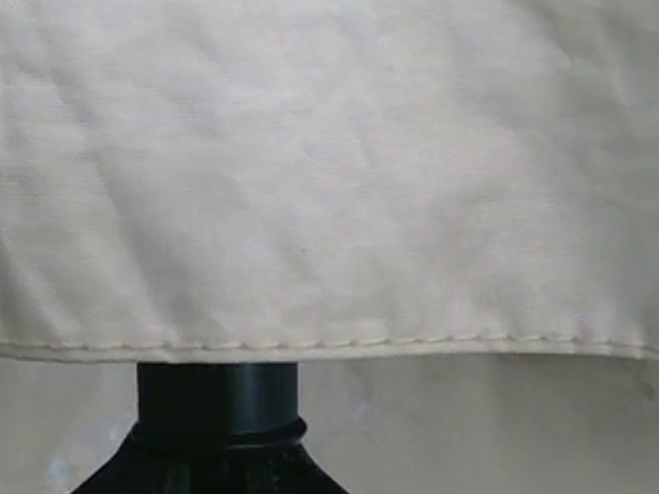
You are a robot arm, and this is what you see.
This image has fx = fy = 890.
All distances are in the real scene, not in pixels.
d(the point at column 133, row 411, the point at column 315, row 394):
12.8 centimetres
dist the point at column 9, row 437 to the point at column 74, row 405:
4.5 centimetres
depth at the point at column 74, row 405:
54.3 centimetres
the point at column 590, row 486 minus the point at column 262, row 478 depth:
56.8 centimetres
3D dist the point at column 262, row 478 to the point at column 590, row 486:
62.0 centimetres
farthest of the point at column 486, row 407 and the point at column 133, row 411:
the point at column 486, row 407
the point at column 315, row 394 distance from viewpoint:
61.2 centimetres
